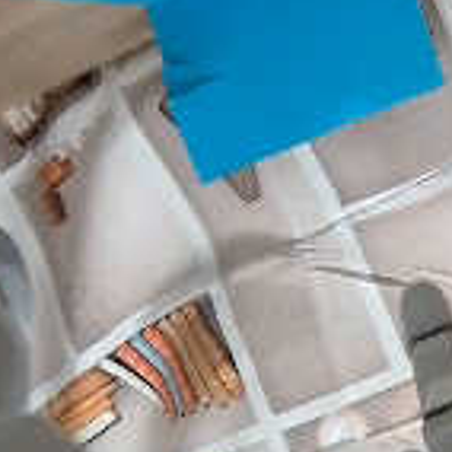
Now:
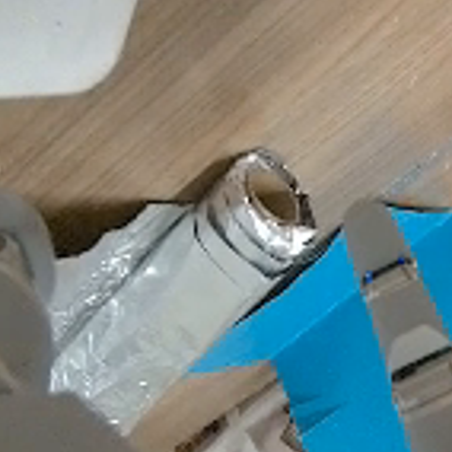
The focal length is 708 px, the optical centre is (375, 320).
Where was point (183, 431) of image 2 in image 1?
[47, 74]
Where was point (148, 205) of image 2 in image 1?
out of view
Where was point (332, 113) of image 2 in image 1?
out of view
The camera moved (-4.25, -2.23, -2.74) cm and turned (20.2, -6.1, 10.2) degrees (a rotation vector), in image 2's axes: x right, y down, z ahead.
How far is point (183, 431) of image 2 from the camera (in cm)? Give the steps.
Match in image 1: (47, 74)
Lens distortion: small, but non-square pixels can throw off triangulation
Estimated depth ≈ 71.8 cm
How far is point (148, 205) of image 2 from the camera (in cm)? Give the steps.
Match in image 1: out of view, so can't triangulate
Estimated depth ≈ 28.7 cm
